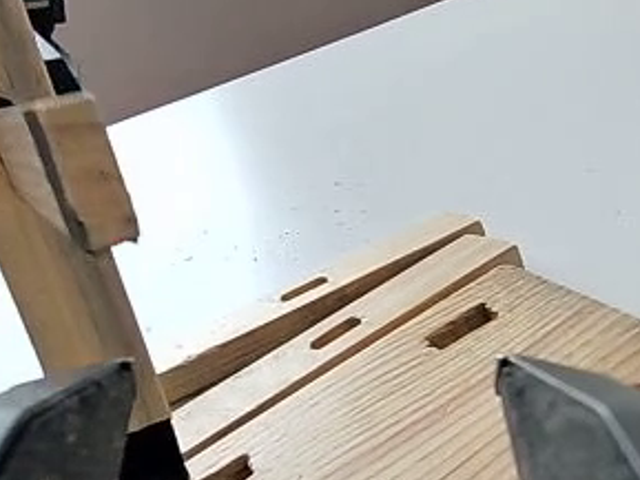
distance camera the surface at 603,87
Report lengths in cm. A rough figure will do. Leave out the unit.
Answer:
55
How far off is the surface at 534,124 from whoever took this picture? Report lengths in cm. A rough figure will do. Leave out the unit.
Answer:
52
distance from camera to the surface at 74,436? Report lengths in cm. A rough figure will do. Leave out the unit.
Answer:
8
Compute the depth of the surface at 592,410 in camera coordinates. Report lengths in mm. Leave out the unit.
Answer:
72
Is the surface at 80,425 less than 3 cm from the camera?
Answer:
no
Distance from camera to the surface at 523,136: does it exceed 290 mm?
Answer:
yes
